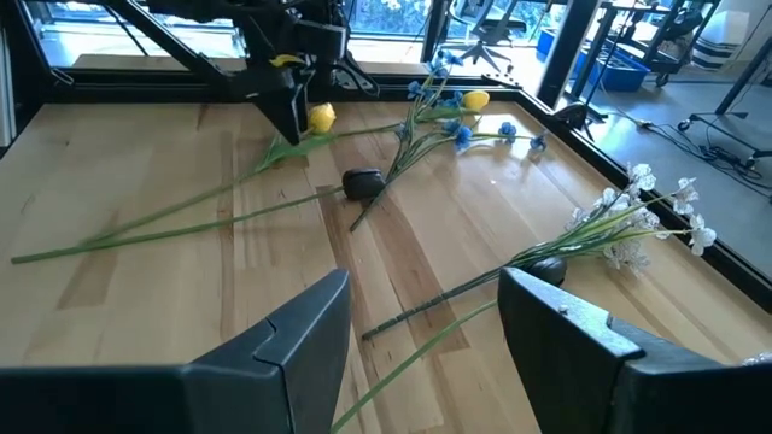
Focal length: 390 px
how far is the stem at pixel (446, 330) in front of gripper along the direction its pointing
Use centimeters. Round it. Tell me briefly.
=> 17 centimeters or so.
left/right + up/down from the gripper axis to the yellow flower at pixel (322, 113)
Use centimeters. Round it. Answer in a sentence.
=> Move the gripper 10 centimeters to the left and 0 centimeters up.
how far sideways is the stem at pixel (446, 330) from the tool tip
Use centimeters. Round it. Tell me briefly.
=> 3 centimeters to the right.
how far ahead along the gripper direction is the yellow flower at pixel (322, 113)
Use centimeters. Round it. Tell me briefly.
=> Around 44 centimeters to go.
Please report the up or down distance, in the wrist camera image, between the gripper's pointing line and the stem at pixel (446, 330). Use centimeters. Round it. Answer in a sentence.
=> Nudge it 14 centimeters down.
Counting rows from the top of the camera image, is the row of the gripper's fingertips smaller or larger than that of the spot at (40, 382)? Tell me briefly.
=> The row number is smaller for the gripper's fingertips.
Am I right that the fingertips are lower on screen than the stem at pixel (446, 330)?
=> No.
